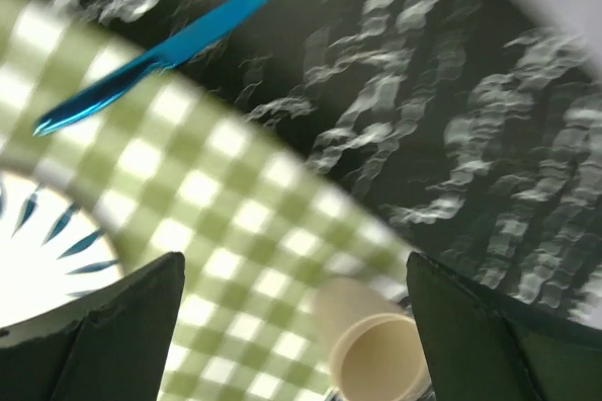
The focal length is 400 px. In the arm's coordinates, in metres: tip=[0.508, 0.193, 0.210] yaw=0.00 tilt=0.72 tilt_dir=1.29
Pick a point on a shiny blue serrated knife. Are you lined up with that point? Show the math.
Shiny blue serrated knife: pixel (219, 21)
Spot straight below the gripper: (242, 191)
Offset right in the image ≈ -0.013 m
Offset up in the image ≈ 0.134 m
Image right, in the arm's axes = (cos(yaw), sin(yaw)) = (cos(0.00), sin(0.00)) = (1.000, 0.000)
Image up, in the arm's axes = (-sin(yaw), cos(yaw)) = (0.000, 1.000)
Move = offset right × image right + offset up × image up = -0.013 × (1.000, 0.000) + 0.134 × (0.000, 1.000) = (-0.013, 0.134) m
Target = tip + move = (0.508, 0.193) + (-0.013, 0.134) = (0.495, 0.327) m
Distance to move = √((-0.013)² + 0.134²) = 0.135 m
Lined up (within 0.02 m)? 0.135 ≥ 0.02, so no
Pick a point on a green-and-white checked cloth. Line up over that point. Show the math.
Green-and-white checked cloth: pixel (176, 175)
Spot straight below the gripper: (242, 191)
Offset right in the image ≈ -0.052 m
Offset up in the image ≈ 0.015 m
Image right, in the arm's axes = (cos(yaw), sin(yaw)) = (cos(0.00), sin(0.00)) = (1.000, 0.000)
Image up, in the arm's axes = (-sin(yaw), cos(yaw)) = (0.000, 1.000)
Move = offset right × image right + offset up × image up = -0.052 × (1.000, 0.000) + 0.015 × (0.000, 1.000) = (-0.052, 0.015) m
Target = tip + move = (0.508, 0.193) + (-0.052, 0.015) = (0.456, 0.208) m
Distance to move = √((-0.052)² + 0.015²) = 0.054 m
Already lined up (within 0.02 m)? 0.054 ≥ 0.02, so no
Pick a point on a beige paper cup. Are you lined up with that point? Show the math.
Beige paper cup: pixel (385, 378)
Spot straight below the gripper: (242, 191)
Offset right in the image ≈ 0.101 m
Offset up in the image ≈ -0.143 m
Image right, in the arm's axes = (cos(yaw), sin(yaw)) = (cos(0.00), sin(0.00)) = (1.000, 0.000)
Image up, in the arm's axes = (-sin(yaw), cos(yaw)) = (0.000, 1.000)
Move = offset right × image right + offset up × image up = 0.101 × (1.000, 0.000) + (-0.143) × (0.000, 1.000) = (0.101, -0.143) m
Target = tip + move = (0.508, 0.193) + (0.101, -0.143) = (0.609, 0.050) m
Distance to move = √(0.101² + (-0.143)²) = 0.175 m
Lined up (within 0.02 m)? 0.175 ≥ 0.02, so no
